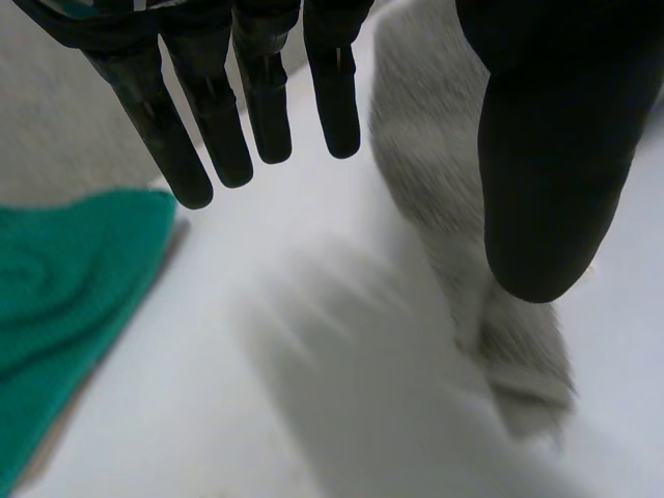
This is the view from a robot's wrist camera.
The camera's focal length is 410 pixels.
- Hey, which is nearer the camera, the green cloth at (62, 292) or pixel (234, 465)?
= pixel (234, 465)
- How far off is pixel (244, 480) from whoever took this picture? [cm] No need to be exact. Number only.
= 18
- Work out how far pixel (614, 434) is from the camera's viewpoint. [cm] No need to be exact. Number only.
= 14
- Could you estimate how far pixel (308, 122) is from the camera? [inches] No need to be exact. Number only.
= 19
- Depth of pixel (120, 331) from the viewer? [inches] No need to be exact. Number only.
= 13
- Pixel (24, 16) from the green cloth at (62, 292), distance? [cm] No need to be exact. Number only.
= 43
